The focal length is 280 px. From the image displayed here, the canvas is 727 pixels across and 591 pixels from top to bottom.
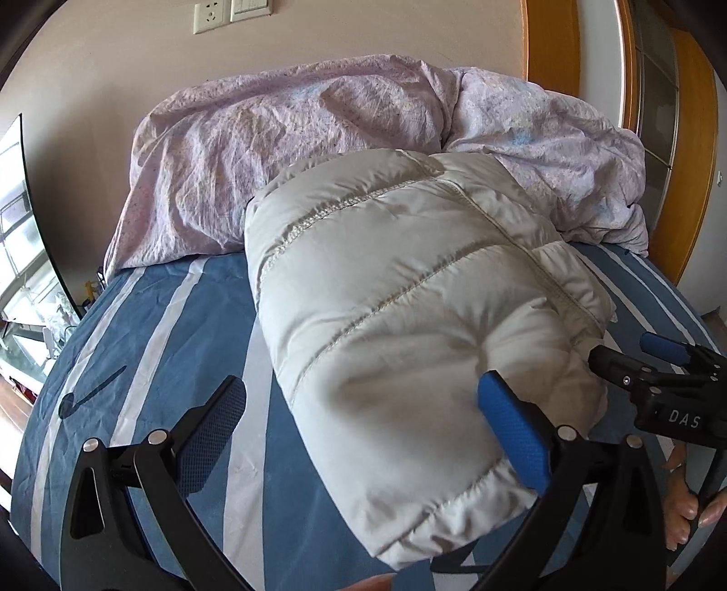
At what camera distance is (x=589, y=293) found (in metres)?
0.168

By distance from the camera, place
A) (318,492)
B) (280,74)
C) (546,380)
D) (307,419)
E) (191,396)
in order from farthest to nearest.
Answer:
(280,74)
(191,396)
(318,492)
(307,419)
(546,380)

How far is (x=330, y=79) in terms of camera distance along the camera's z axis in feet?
1.102

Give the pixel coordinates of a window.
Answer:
[17, 227]

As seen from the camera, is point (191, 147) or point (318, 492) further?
point (191, 147)

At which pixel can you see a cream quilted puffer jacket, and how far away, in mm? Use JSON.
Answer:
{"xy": [409, 296], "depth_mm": 131}

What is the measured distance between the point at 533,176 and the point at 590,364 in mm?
364

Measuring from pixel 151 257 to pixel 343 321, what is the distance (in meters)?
0.393

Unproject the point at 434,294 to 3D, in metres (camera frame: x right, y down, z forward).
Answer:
(0.035, -0.001, 0.132)

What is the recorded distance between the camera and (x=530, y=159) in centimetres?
36.3

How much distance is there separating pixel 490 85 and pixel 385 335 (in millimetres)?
466

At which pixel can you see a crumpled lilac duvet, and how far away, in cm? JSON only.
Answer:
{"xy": [363, 127], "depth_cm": 34.8}

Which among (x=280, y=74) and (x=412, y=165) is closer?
(x=412, y=165)

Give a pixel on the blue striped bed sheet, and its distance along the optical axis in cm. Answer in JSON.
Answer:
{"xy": [181, 328], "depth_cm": 26.4}

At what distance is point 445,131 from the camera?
401mm

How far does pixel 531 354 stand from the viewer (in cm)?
11.3

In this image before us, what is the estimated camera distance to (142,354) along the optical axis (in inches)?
9.04

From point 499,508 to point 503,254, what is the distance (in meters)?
0.129

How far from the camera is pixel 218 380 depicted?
0.215m

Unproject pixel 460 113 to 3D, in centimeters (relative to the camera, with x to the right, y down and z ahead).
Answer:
(16.4, -30.4, 37.7)

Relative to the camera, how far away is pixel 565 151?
34.5 cm
